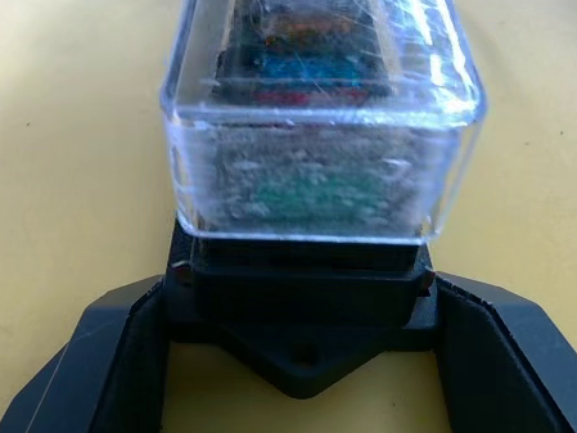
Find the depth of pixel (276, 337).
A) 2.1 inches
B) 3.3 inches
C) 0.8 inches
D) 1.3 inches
B

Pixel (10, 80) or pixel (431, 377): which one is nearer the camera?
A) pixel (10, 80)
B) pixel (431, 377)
B

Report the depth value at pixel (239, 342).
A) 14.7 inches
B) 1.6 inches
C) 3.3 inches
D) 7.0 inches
C

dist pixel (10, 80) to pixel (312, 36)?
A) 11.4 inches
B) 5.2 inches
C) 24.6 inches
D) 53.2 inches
B

